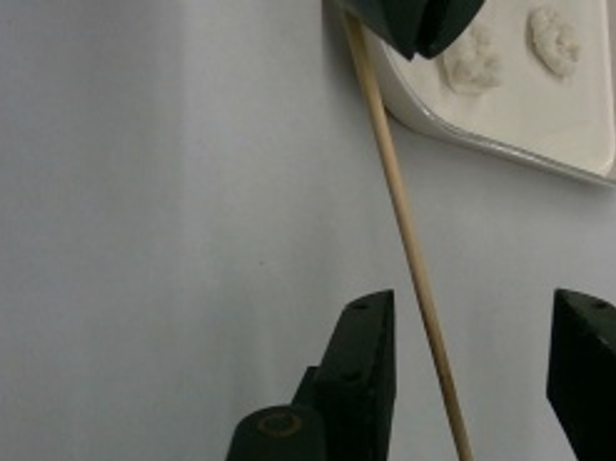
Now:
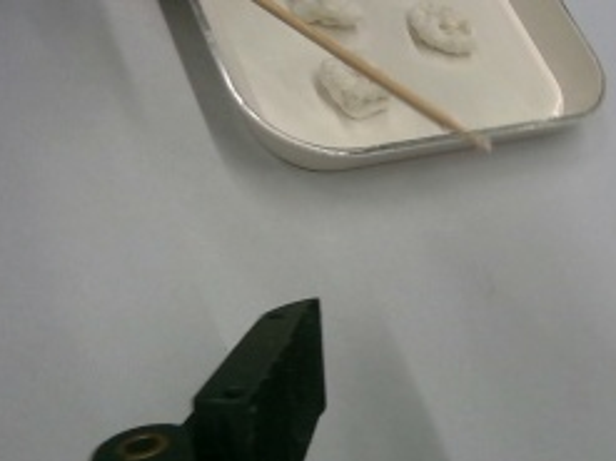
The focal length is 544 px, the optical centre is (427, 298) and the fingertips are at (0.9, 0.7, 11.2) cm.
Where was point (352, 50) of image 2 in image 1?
[476, 20]
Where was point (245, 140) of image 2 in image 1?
[346, 51]
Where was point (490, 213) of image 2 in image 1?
[522, 234]
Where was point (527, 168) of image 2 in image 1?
[564, 207]
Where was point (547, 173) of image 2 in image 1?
[577, 219]
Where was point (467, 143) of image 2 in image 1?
[535, 164]
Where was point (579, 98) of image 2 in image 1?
out of view
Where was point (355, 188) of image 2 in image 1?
[428, 157]
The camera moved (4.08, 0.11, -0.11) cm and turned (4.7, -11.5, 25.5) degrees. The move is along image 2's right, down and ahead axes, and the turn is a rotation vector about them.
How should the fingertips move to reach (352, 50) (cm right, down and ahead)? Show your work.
Same point in image 1: (476, 20)
Lens distortion: small
Without the rotation = (476, 20) rotated by (-4.7, 11.5, -25.5) degrees = (467, 51)
Disparity in x = 467 − 352 = 115 px
Pixels from centre = 467 − 427 = 40 px
Depth = (focal length × move right − pixels from centre × move ahead) ÷ disparity = (544 × 4.08 − 40 × (-0.11)) ÷ 115 = (2219.52 − (-4.4)) ÷ 115 = 2223.92 ÷ 115 = 19.3 cm
Right of the camera = (x − centre x) × depth ÷ focal length = (352 − 427) × 19.3 ÷ 544 = -2.7 cm
Down from the camera = (y − centre y) × depth ÷ focal length = (50 − 298) × 19.3 ÷ 544 = -8.8 cm
Offset = (right, down, depth) − fingertips = (-2.7, -8.8, 19.3) − (0.9, 0.7, 11.2) = (-3.6, -9.5, 8.1) cm
Would closing now pinch that exact spot? no
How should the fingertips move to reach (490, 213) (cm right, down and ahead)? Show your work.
Same point in image 1: (522, 234)
Lens distortion: small
Without the rotation = (522, 234) rotated by (-4.7, 11.5, -25.5) degrees = (606, 215)
Disparity in x = 606 − 490 = 116 px
Pixels from centre = 606 − 427 = 179 px
Depth = (focal length × move right − pixels from centre × move ahead) ÷ disparity = (544 × 4.08 − 179 × (-0.11)) ÷ 116 = (2219.52 − (-19.69)) ÷ 116 = 2239.21 ÷ 116 = 19.3 cm
Right of the camera = (x − centre x) × depth ÷ focal length = (490 − 427) × 19.3 ÷ 544 = 2.2 cm
Down from the camera = (y − centre y) × depth ÷ focal length = (213 − 298) × 19.3 ÷ 544 = -3.0 cm
Offset = (right, down, depth) − fingertips = (2.2, -3.0, 19.3) − (0.9, 0.7, 11.2) = (1.3, -3.7, 8.1) cm
Would closing now pinch that exact spot? no
